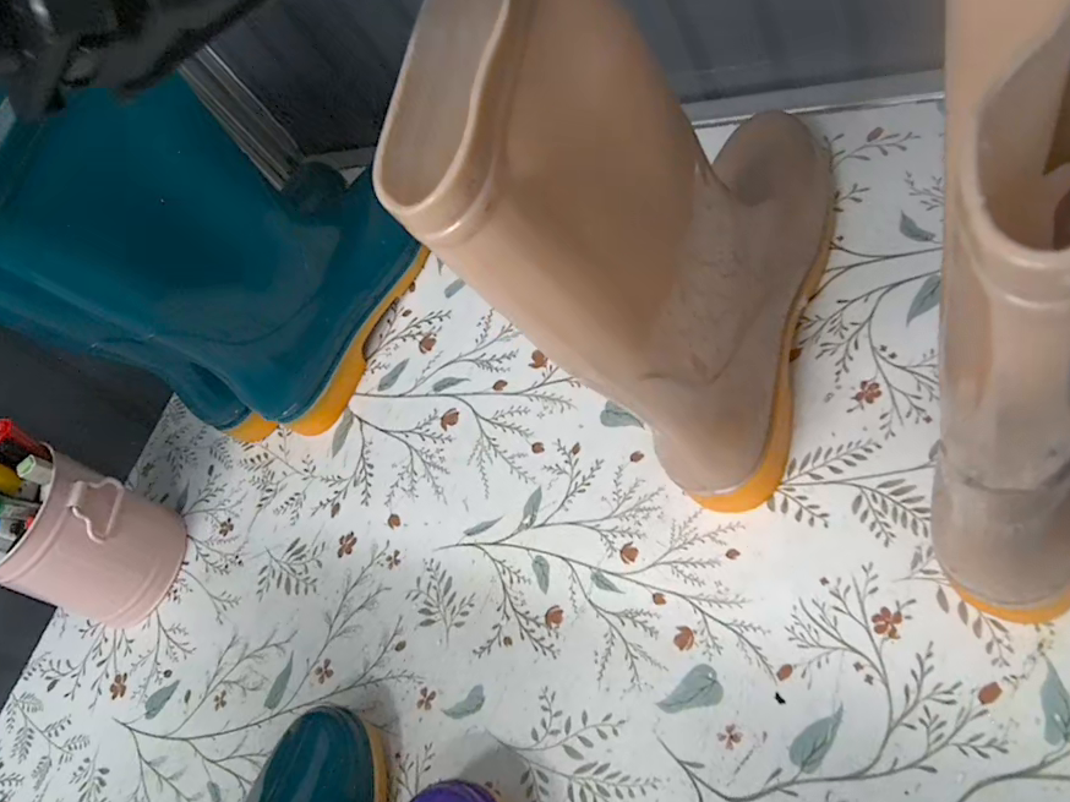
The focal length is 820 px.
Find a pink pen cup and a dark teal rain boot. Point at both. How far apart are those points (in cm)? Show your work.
Pink pen cup: pixel (102, 551), depth ≈ 57.6 cm
Dark teal rain boot: pixel (257, 276), depth ≈ 56.6 cm
Gap in the image plane ≈ 21.0 cm
Depth gap = 57.6 − 56.6 = 1.0 cm
Straight-line distance = √(gap in the image plane² + depth gap²) = √(21.0² + 1.0²) = 21.0 cm
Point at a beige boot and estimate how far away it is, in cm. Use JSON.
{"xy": [649, 255], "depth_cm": 31.7}
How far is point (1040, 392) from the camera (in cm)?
17.7
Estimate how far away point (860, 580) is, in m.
0.391
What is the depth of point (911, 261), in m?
0.459
